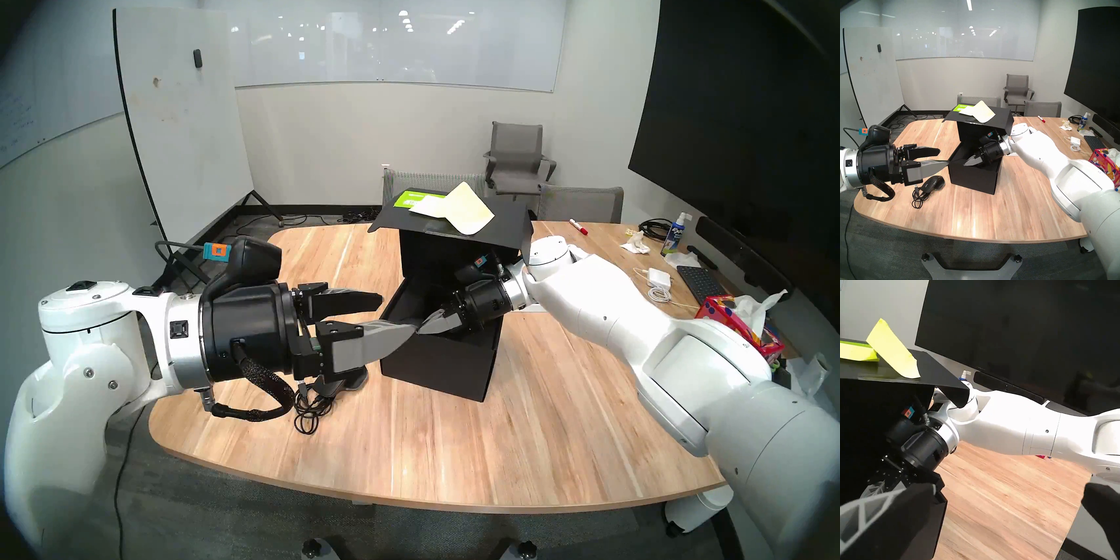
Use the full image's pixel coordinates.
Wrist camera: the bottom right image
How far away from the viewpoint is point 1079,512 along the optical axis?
1.32m

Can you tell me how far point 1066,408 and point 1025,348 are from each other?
42.1 centimetres

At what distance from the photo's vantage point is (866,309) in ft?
6.89

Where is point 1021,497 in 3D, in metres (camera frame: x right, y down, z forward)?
(0.126, 0.242, 0.685)

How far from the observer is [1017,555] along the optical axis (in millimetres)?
479

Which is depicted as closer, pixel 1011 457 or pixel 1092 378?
pixel 1011 457

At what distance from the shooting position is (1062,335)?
111.2 centimetres

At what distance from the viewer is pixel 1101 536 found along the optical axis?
127.0cm

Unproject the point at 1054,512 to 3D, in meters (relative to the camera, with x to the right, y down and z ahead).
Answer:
(0.225, 0.284, 0.651)

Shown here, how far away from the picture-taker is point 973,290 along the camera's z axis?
134.7cm

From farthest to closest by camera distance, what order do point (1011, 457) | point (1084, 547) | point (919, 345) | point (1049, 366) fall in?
point (919, 345), point (1084, 547), point (1049, 366), point (1011, 457)

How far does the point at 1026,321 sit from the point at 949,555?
45.68 inches

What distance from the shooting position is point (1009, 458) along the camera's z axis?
90.4 centimetres

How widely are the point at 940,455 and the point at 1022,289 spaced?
1164 millimetres

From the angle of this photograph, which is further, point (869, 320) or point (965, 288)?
point (869, 320)

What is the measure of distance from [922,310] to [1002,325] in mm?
644

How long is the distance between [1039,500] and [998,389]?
2.604ft

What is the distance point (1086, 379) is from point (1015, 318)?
520 millimetres

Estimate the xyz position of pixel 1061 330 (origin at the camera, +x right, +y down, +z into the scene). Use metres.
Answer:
(0.414, -0.465, 1.110)

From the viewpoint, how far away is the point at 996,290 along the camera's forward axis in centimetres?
126.9

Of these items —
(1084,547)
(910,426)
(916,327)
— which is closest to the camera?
(910,426)

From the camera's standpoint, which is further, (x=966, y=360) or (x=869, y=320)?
(x=869, y=320)

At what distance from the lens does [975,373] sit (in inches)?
55.57
